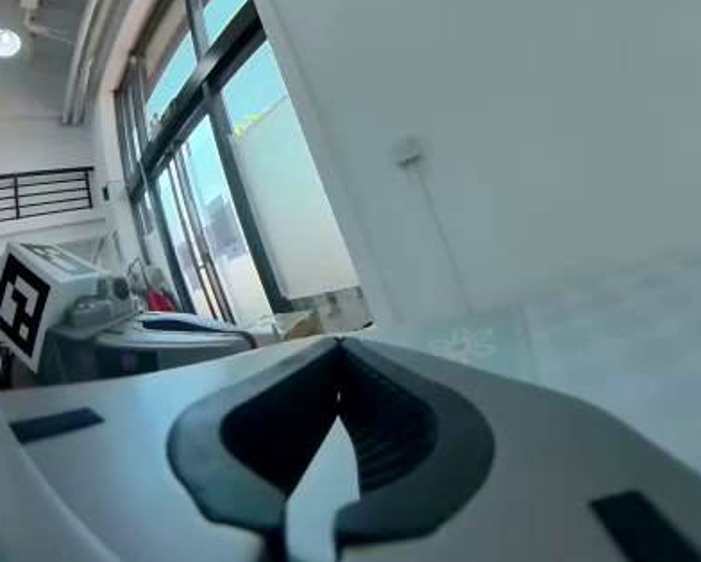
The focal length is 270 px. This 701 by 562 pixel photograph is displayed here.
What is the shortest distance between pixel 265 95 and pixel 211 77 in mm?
606

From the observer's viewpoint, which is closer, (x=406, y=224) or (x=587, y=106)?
(x=587, y=106)

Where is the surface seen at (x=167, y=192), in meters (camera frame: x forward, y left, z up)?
(2.408, 1.944, 0.836)

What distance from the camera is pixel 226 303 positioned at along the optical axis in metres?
2.308

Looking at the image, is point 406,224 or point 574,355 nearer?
point 574,355

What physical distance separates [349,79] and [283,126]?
0.744 meters

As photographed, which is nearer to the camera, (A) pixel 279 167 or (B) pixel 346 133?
(B) pixel 346 133

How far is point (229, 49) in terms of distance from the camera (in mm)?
1293

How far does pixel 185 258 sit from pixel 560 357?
295.9cm

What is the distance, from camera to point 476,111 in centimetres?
65.3

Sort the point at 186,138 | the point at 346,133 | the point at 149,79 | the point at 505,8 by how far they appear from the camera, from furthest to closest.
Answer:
1. the point at 149,79
2. the point at 186,138
3. the point at 346,133
4. the point at 505,8

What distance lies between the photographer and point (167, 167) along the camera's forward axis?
7.346 feet

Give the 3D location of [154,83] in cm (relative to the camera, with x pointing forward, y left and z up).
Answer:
(217.1, 235.7, 216.2)

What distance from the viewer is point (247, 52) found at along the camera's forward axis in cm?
133.5

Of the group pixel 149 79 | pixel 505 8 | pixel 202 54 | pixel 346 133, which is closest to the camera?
pixel 505 8

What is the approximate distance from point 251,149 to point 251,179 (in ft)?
0.690

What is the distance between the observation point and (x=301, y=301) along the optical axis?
184.1 centimetres

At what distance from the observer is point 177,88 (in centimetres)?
189.8

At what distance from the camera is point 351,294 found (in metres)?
1.611

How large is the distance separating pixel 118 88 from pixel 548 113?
530.9 centimetres

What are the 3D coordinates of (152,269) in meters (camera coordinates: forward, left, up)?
(2.582, 2.129, 0.024)

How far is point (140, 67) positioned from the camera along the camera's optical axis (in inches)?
89.45

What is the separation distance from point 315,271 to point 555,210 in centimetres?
128.6
